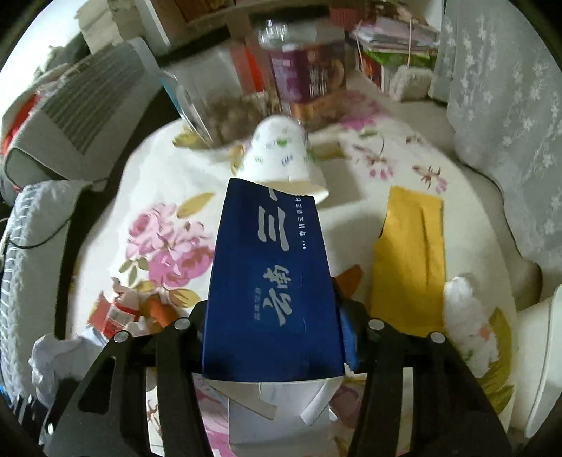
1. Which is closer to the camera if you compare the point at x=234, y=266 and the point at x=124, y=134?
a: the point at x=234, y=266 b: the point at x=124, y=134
a
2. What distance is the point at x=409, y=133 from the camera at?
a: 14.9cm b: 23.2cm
b
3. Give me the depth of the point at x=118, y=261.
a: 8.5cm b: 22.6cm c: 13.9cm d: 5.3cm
b
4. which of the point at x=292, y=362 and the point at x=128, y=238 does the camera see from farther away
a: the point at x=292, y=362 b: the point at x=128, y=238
b
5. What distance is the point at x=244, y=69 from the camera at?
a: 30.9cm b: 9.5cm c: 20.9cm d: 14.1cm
c
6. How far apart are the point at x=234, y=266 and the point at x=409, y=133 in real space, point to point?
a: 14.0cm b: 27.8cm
b
